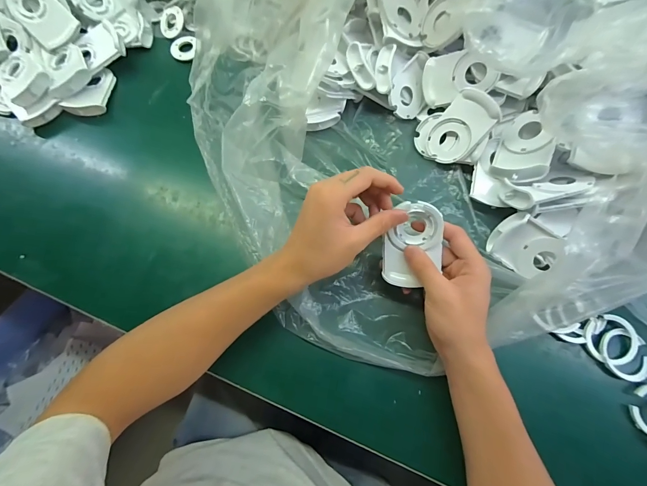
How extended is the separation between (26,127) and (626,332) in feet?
2.557

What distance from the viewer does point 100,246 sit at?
369mm

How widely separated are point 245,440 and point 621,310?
0.496 meters

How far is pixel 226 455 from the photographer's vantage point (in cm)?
42.4

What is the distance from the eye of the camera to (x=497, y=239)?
34.4 cm

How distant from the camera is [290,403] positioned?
326 millimetres

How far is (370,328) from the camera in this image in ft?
1.089

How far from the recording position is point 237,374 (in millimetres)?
320

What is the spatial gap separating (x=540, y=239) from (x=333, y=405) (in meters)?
0.284

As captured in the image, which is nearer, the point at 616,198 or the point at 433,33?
the point at 616,198

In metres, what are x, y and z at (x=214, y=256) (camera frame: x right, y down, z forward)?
(-0.129, 0.016, 0.367)

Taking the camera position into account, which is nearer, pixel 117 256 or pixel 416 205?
pixel 416 205

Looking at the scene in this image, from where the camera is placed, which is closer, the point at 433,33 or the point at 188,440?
the point at 433,33

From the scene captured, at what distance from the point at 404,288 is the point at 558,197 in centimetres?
18.2

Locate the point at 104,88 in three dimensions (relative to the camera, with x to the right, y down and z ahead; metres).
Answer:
(-0.311, -0.221, 0.440)

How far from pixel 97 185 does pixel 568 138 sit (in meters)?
0.558

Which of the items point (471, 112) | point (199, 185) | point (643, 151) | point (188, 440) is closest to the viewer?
point (643, 151)

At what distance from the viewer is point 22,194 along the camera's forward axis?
38.6 cm

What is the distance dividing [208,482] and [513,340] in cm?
41.5

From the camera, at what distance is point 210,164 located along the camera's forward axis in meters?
0.389

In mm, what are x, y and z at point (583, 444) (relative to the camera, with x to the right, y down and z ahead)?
(259, 201, 308)

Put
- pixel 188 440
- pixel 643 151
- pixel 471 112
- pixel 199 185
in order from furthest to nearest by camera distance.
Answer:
pixel 188 440 → pixel 199 185 → pixel 471 112 → pixel 643 151

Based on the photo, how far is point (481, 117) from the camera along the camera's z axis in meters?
0.356
